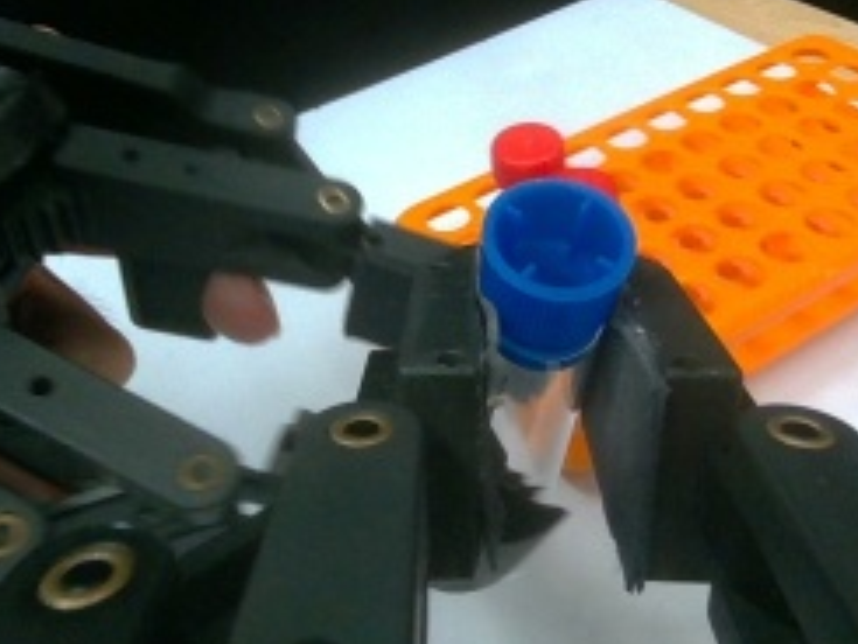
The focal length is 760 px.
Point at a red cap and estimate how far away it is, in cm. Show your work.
Position in the image: (527, 155)
Endpoints: (492, 155), (562, 155)
Apparent span = 562 - 492 = 70 px
Physical span ≈ 1.9 cm
Depth = focal length * physical span / apparent span = 760 * 1.9 / 70 = 20.6 cm
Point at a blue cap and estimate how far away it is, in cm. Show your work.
Position in the image: (558, 229)
Endpoints: (558, 180), (558, 365)
Apparent span = 365 - 180 = 185 px
Physical span ≈ 1.9 cm
Depth = focal length * physical span / apparent span = 760 * 1.9 / 185 = 7.8 cm
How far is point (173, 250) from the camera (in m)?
0.14
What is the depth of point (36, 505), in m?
0.09
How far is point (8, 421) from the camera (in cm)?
9.4
